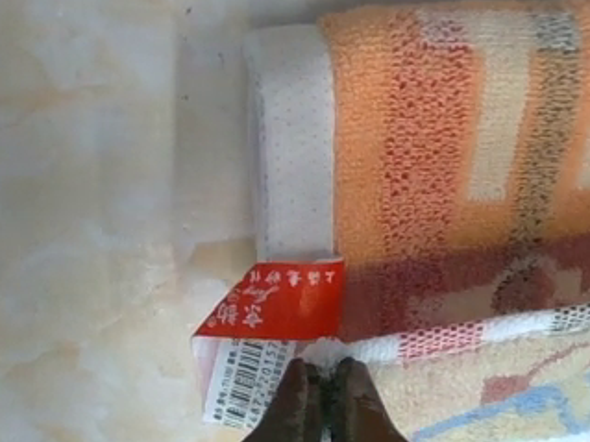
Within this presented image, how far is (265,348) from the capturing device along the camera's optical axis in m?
0.162

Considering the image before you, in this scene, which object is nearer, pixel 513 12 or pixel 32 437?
pixel 513 12

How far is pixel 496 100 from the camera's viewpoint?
170 millimetres

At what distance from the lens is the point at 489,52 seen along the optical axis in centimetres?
16.4

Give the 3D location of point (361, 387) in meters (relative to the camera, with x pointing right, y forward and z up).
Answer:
(0.011, 0.127, -0.027)

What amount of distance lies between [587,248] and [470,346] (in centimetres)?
4.0

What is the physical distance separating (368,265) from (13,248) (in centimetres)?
7.9

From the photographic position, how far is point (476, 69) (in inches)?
6.49

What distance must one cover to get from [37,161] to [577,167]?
0.122m

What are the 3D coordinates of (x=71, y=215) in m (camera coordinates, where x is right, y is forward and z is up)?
(-0.049, 0.177, 0.001)

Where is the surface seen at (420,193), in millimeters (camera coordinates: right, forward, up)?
(28, 178, 6)

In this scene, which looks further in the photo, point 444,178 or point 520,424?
point 520,424

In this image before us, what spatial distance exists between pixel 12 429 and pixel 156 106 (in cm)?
8.7

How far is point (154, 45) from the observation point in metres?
0.168

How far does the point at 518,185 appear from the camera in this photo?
0.185m

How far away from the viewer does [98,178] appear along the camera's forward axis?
17.6cm

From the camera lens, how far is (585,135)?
0.183 meters

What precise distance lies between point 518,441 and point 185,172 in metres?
0.125

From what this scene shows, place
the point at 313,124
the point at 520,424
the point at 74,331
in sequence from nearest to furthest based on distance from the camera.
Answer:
the point at 313,124
the point at 74,331
the point at 520,424

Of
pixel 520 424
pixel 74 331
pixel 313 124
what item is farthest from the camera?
pixel 520 424

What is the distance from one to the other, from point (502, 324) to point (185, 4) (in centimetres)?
10.2

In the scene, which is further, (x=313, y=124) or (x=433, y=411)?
(x=433, y=411)

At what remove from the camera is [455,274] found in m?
0.188
